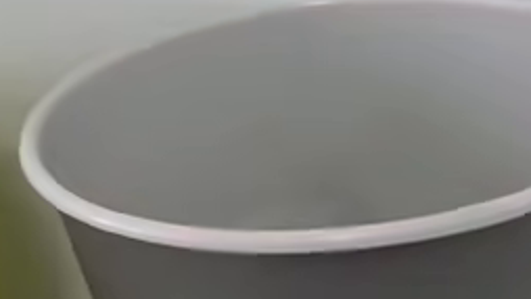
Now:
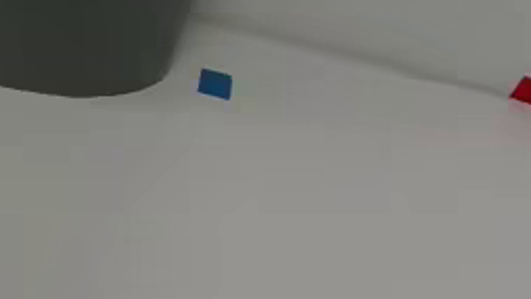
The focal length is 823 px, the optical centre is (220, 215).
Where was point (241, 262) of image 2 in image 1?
out of view
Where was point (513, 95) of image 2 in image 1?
out of view
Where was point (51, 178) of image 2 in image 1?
out of view
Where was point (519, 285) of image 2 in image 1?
out of view
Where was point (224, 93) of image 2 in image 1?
out of view
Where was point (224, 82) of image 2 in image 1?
out of view
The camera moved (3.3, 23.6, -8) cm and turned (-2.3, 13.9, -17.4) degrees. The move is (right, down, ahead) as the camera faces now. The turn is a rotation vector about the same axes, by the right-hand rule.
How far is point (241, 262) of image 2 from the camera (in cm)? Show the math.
Match in image 1: out of view, so can't triangulate
Depth by eye: about 32.8 cm
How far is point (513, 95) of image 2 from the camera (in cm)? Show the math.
Match in image 1: out of view, so can't triangulate
Depth by eye: about 60.0 cm
